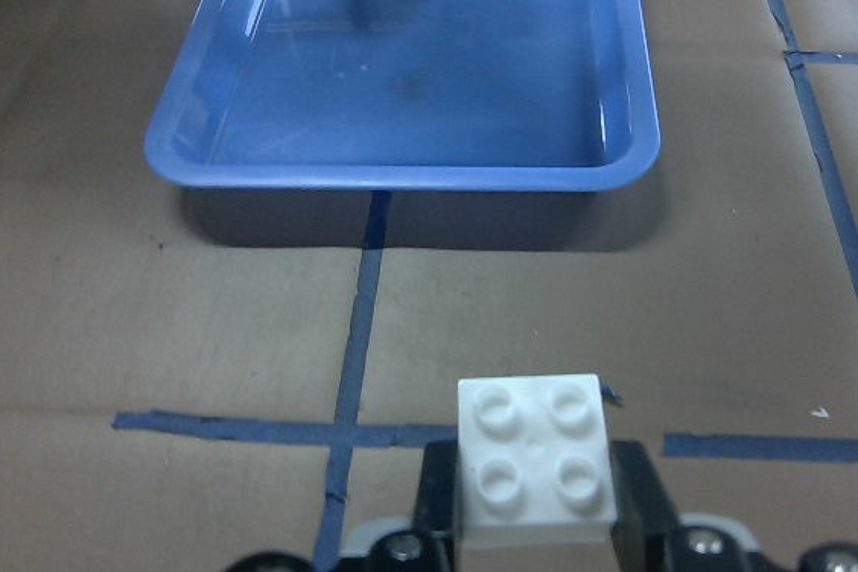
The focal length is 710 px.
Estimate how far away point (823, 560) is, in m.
0.106
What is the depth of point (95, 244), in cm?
36.0
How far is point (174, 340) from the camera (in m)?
0.327
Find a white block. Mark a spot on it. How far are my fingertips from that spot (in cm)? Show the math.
Where the fingertips would meet: at (534, 486), depth ≈ 16.0 cm
White block: at (534, 466), depth ≈ 14.7 cm
Forward = object depth - fingertip depth = 14.7 - 16.0 = -1.3 cm
Right of the fingertips ≈ -0.1 cm
Down from the fingertips ≈ -0.9 cm
Total distance = √(forward² + right² + down²) = √((-1.3)² + (-0.1)² + (-0.9)²) = 1.6 cm
